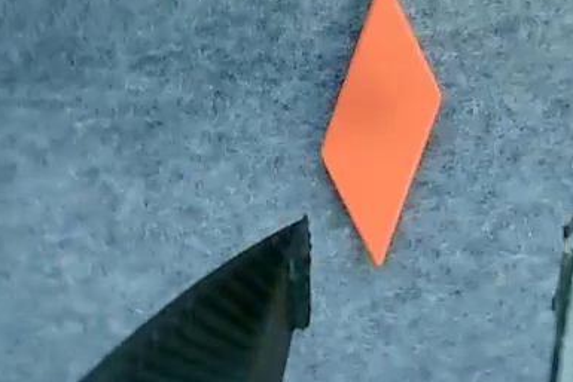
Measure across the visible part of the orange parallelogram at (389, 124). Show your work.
True size ~ 2.5 cm
Opposite edges: (335, 105), (428, 138)
Apparent size = sqrt((428 - 335)**2 + (138 - 105)**2) = 99 px
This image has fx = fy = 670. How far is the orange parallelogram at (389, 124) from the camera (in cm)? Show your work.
Depth = focal length * true size / apparent size = 670 * 2.5 / 99 = 16.9 cm
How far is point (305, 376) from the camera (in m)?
0.189
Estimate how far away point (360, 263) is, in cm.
18.4
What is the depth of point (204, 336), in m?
0.095
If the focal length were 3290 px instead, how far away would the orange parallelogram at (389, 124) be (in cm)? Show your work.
Depth = focal length * true size / apparent size = 3290 * 2.5 / 99 = 83.1 cm
